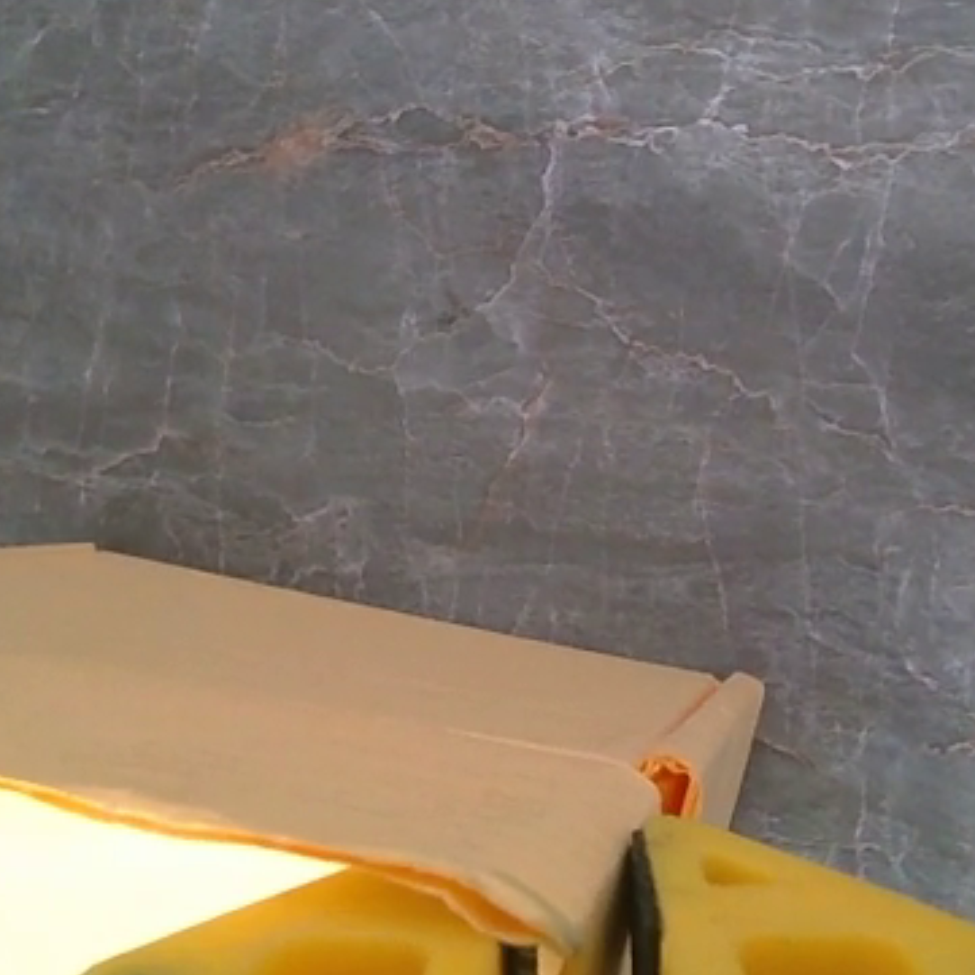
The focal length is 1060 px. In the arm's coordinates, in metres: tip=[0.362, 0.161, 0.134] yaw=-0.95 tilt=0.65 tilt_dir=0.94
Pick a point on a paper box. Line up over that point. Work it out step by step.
Paper box: pixel (1, 768)
Where the gripper would land: (582, 866)
Error right in the picture ≈ -0.044 m
Error up in the picture ≈ 0.009 m
Picture right, in the arm's axes = (cos(yaw), sin(yaw)) = (cos(-0.95), sin(-0.95)) = (0.582, -0.813)
Picture up, in the arm's axes = (-sin(yaw), cos(yaw)) = (0.813, 0.582)
Move = error right · picture right + error up · picture up = -0.044 · (0.582, -0.813) + 0.009 · (0.813, 0.582) = (-0.018, 0.041) m
Target = tip + move = (0.362, 0.161) + (-0.018, 0.041) = (0.344, 0.202) m
Length of the move = √((-0.018)² + 0.041²) = 0.045 m
Already lined up (within 0.02 m)? 0.045 ≥ 0.02, so no
